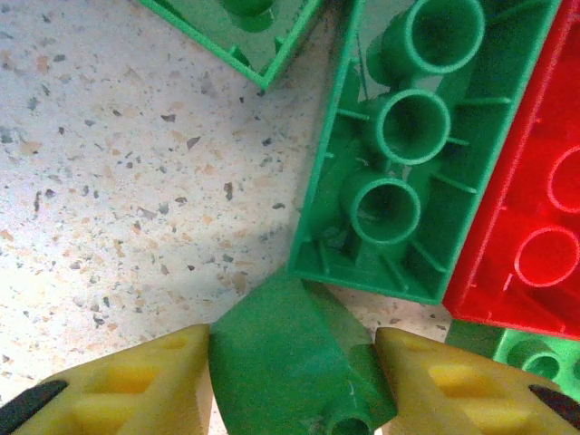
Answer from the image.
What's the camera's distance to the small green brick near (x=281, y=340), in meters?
Approx. 0.077 m.
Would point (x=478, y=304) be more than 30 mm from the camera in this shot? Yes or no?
Yes.
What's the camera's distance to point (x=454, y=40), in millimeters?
Approx. 65 mm.
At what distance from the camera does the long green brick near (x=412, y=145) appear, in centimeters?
Approx. 7.3 cm.
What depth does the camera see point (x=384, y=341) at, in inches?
Approx. 3.3 in.
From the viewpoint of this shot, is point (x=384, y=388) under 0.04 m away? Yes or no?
No.
